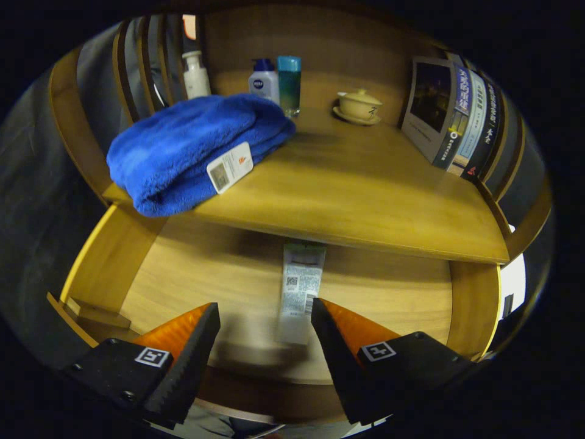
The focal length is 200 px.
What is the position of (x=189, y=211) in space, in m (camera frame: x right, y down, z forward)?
(-0.100, -0.009, 0.177)

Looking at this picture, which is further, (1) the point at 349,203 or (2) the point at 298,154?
(2) the point at 298,154

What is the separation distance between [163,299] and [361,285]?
0.263m

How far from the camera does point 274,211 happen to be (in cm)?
17.9

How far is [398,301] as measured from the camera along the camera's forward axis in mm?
222

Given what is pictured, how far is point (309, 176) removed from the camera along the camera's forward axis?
0.215m

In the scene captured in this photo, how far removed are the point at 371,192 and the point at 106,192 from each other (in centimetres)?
32.3

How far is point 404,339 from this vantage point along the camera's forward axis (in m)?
0.068

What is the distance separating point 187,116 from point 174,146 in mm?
79

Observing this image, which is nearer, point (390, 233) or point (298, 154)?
point (390, 233)

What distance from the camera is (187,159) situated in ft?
0.453

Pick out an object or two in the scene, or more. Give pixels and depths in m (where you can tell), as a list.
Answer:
- teal bottle (289,85): 0.286 m
- white bottle (195,74)
- countertop (356,189): 0.204 m
- wooden drawer (106,262): 0.161 m
- white tube (300,289)
- blue cap (263,64)

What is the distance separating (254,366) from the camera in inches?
6.66

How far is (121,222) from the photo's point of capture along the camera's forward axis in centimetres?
18.6

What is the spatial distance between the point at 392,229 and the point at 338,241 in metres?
0.055

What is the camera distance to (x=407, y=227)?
172mm

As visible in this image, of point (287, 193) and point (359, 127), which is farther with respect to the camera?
point (359, 127)

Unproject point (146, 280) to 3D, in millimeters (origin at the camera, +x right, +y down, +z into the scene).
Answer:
(-205, 100, 216)
